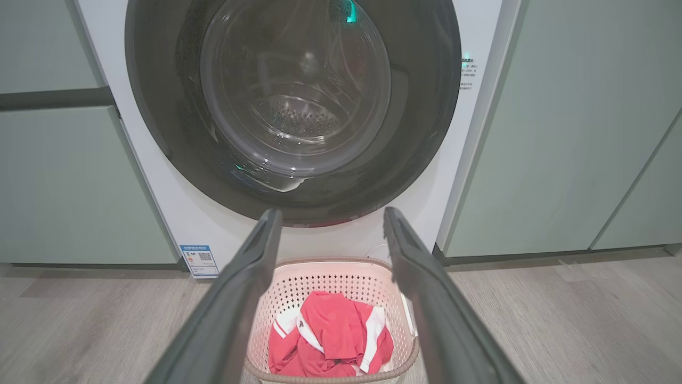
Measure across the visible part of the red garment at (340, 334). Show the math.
Physical size: about 24.9 cm
Edges: (270, 334), (389, 334)
Size in the image = 389 - 270 = 119 px
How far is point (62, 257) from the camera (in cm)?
62.0
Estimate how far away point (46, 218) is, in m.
0.550
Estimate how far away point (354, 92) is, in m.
0.451
